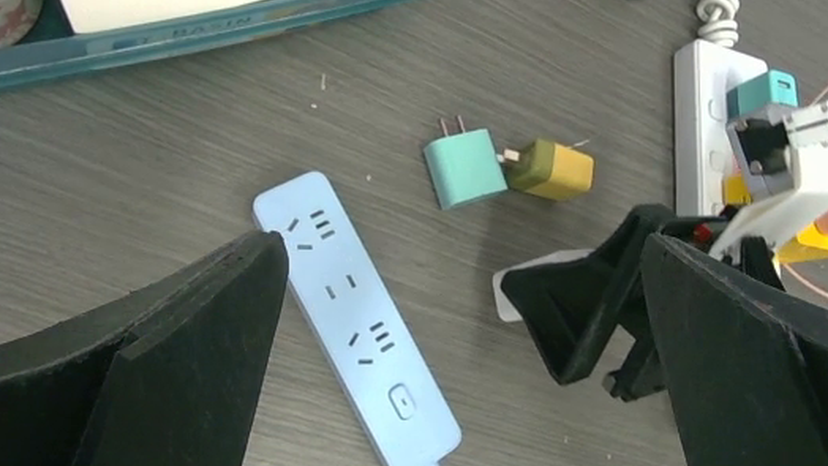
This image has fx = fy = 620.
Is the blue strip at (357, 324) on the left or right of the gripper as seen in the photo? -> left
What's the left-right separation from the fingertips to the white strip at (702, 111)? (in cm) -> right 17.7 cm
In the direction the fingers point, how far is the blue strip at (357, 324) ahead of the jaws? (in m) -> 0.072 m
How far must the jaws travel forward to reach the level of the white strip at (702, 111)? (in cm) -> 25.7 cm
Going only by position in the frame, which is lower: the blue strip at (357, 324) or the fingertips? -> the blue strip at (357, 324)
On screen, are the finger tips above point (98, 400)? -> yes
